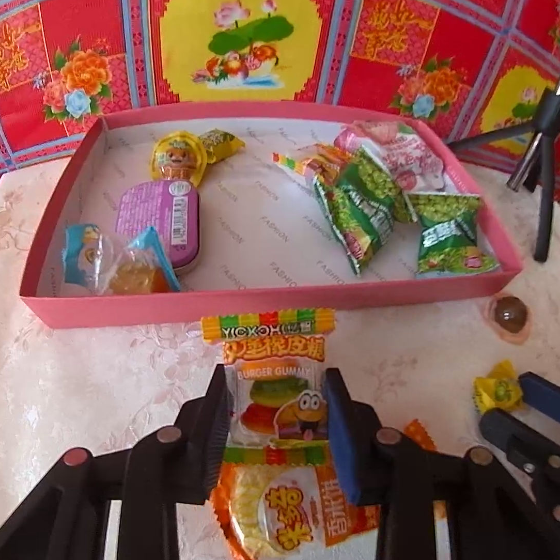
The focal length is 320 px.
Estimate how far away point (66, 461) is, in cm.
6.0
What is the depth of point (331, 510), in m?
0.093
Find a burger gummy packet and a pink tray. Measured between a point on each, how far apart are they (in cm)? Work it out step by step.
Burger gummy packet: pixel (275, 352), depth ≈ 11.0 cm
Pink tray: pixel (105, 310), depth ≈ 12.5 cm
Offset in the image plane ≈ 7.6 cm
Depth offset = 12.5 - 11.0 = 1.5 cm
Distance = √(offset in the image plane² + depth offset²) = √(7.6² + 1.5²) = 7.7 cm
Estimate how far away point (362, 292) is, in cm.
14.0
